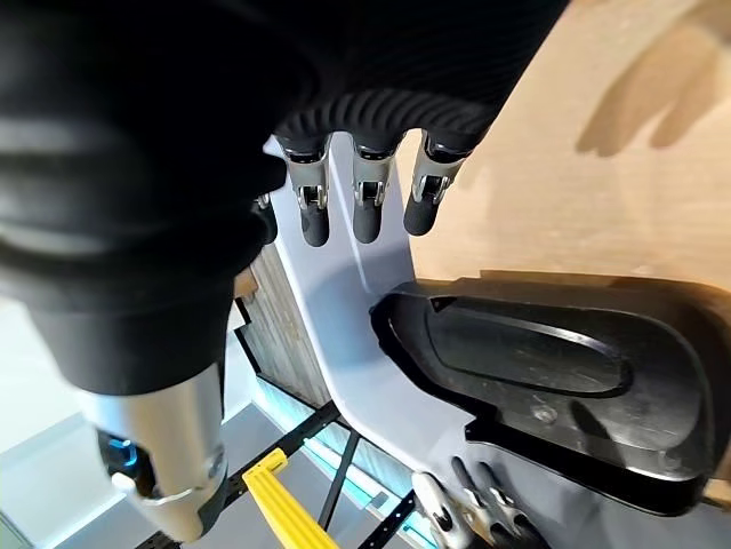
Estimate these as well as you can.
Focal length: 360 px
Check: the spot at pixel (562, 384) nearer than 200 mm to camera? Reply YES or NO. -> NO
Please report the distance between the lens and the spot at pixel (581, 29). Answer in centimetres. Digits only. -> 18.7
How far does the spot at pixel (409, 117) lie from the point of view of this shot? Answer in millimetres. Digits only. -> 83
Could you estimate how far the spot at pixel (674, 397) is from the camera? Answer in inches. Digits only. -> 8.4
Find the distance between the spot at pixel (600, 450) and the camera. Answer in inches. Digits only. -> 10.5
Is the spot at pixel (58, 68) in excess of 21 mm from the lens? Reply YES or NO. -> YES
